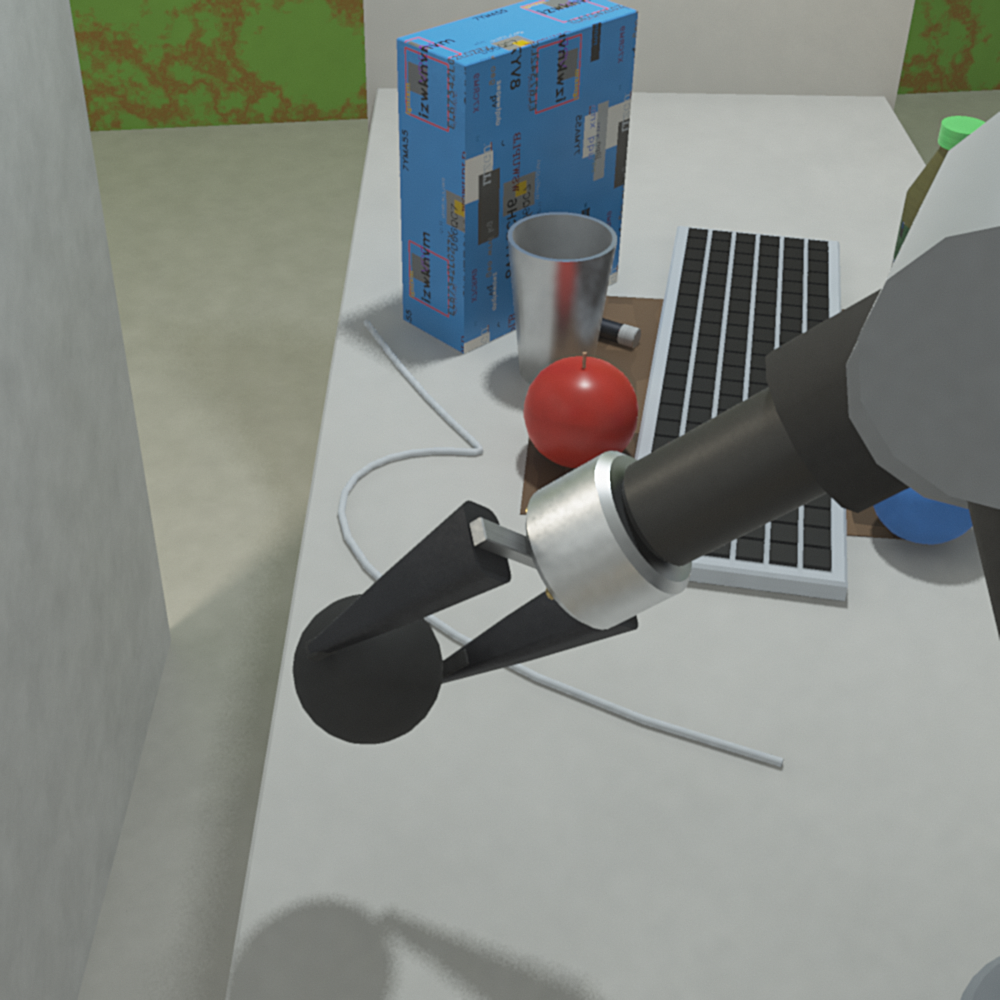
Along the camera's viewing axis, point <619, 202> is 106.0cm out.
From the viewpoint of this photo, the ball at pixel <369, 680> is 56.2cm away.
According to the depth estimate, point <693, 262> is 109.6cm from the camera.
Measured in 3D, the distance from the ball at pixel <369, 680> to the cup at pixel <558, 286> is 42.1cm.
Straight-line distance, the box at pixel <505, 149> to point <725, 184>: 36.5cm.
